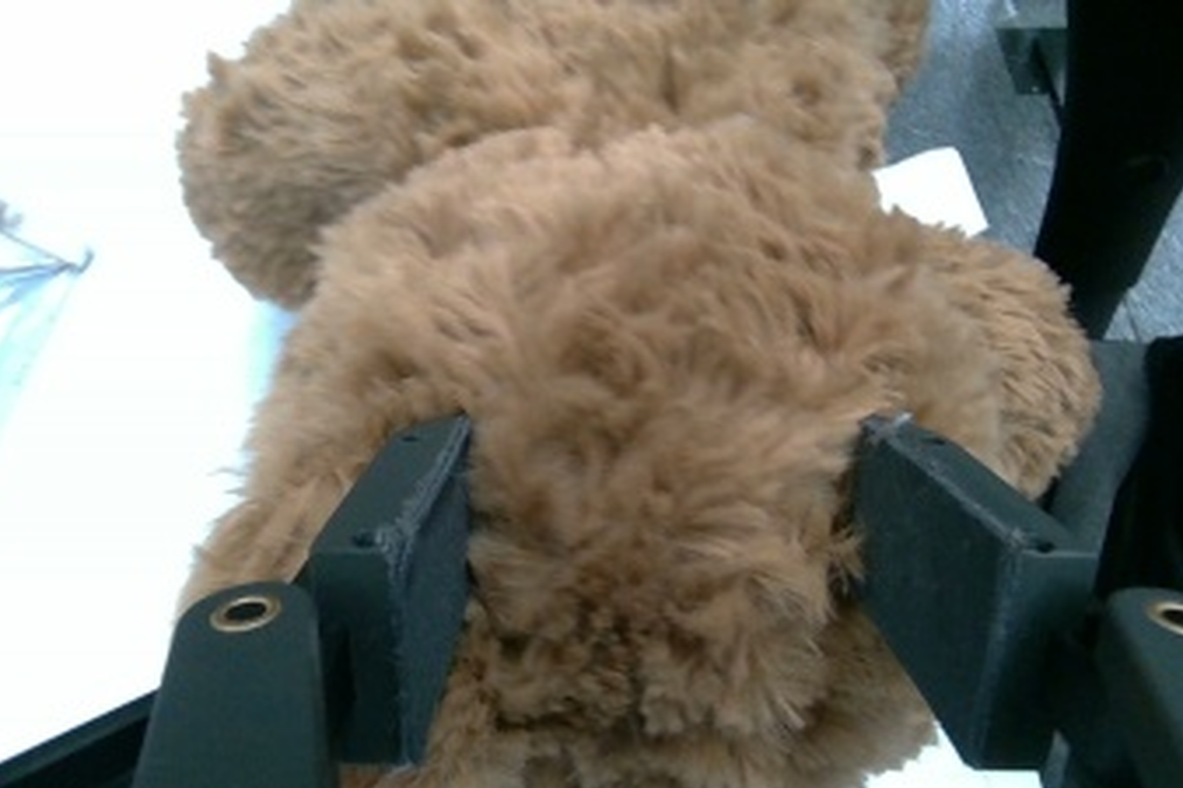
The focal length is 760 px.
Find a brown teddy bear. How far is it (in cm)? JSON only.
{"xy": [547, 194], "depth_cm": 11.4}
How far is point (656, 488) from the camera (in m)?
0.092
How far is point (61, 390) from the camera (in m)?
0.243
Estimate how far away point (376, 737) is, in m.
0.072
